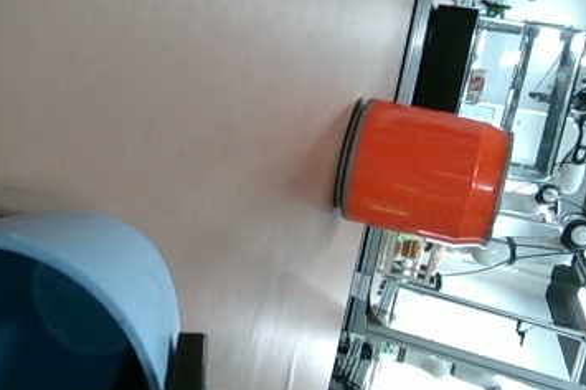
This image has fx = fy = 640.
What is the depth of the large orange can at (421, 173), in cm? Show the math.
Physical size ≈ 16.7 cm
Opposite edges: (408, 232), (435, 111)
Apparent size = √((435 - 408)² + (232 - 111)²) = 124 px
Distance = focal length · physical size / apparent size = 640 · 16.7 / 124 = 86.2 cm
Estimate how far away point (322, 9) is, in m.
0.583
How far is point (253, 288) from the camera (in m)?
0.563
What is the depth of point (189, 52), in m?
0.324
